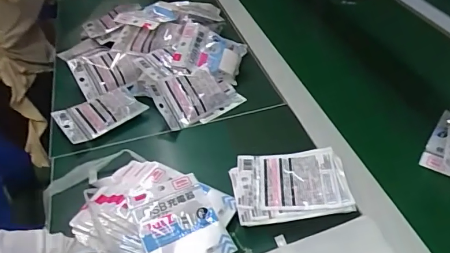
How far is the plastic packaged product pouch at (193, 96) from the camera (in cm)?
70.1
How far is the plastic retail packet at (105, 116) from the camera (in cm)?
68.3
